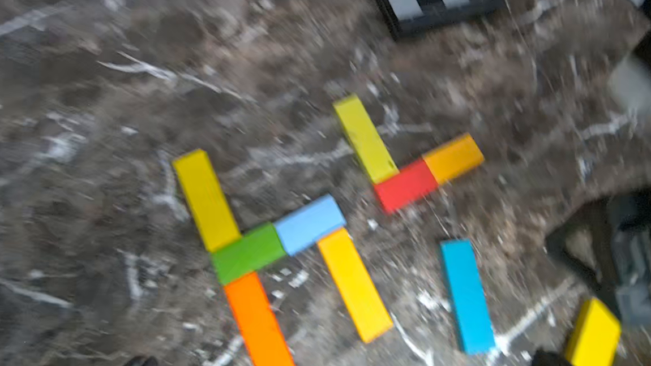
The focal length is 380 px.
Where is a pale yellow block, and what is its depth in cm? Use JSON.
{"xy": [214, 217], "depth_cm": 34.9}
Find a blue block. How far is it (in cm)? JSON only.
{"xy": [459, 259], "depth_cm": 35.9}
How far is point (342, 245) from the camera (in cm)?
35.0
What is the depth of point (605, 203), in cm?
20.2
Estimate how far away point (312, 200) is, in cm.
37.8
